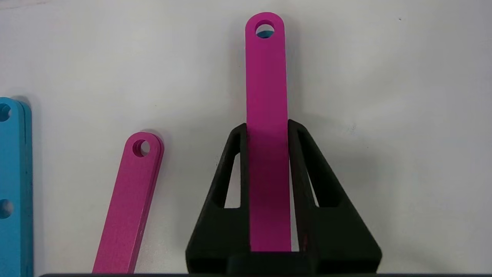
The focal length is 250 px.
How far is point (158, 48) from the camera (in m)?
0.140
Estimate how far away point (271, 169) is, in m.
0.116
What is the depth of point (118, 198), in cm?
12.5
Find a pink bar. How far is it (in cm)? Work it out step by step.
Position in the image: (265, 69)
Opposite edges: (247, 132), (287, 131)
Size in the image = √((287 - 247)² + (132 - 131)²) = 40 px
Real size ≈ 1.9 cm
Depth = focal length · real size / size in the image = 250 · 1.9 / 40 = 11.9 cm
